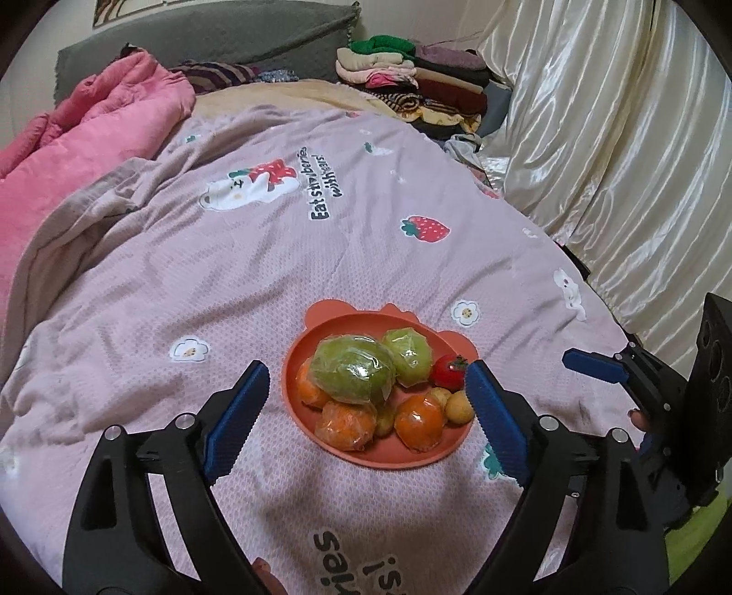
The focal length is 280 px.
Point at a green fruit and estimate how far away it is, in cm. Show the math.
Pixel: (410, 352)
Edge pixels: (399, 329), (421, 382)
Apparent size = √((421 − 399)² + (382 − 329)²) = 57 px
Real size ≈ 4.7 cm
Distance = focal length × real size ÷ apparent size = 280 × 4.7 ÷ 57 = 23.1 cm
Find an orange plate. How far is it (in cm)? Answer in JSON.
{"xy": [329, 316], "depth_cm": 24.4}
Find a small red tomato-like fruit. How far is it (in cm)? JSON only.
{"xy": [448, 370], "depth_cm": 21.1}
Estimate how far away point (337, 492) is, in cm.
15.8
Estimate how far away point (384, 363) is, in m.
0.17
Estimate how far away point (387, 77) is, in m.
1.18
